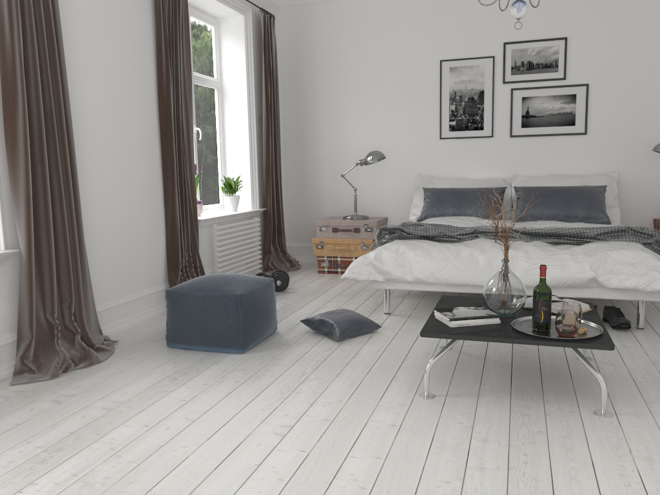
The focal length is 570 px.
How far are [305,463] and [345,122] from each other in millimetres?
4808

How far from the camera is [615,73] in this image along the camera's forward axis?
5.48 meters

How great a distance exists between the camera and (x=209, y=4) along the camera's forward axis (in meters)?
5.29

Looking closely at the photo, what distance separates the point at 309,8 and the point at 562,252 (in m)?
4.12

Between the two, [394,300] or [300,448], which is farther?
[394,300]

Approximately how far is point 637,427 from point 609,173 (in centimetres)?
379

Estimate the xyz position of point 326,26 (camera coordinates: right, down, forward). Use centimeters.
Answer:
(-4, -244, 629)

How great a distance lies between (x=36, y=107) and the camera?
3.05 m

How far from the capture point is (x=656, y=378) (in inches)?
112

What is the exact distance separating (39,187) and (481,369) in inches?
101

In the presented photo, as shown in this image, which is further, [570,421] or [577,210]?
[577,210]

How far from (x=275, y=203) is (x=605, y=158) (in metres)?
3.35

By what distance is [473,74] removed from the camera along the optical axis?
5878 millimetres

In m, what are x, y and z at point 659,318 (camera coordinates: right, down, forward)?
(2.28, 0.49, 3.95)

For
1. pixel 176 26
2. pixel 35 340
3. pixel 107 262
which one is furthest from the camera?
pixel 176 26

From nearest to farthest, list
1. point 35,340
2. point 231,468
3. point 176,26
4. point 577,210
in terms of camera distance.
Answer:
1. point 231,468
2. point 35,340
3. point 176,26
4. point 577,210

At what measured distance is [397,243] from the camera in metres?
4.18

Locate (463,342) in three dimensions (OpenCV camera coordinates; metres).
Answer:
(0.82, 0.58, 3.50)

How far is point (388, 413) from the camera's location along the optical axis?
8.22 feet

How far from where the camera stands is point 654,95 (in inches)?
213

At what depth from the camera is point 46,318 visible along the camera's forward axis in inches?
126

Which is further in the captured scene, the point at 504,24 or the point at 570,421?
the point at 504,24

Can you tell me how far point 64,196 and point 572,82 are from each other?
4749 millimetres
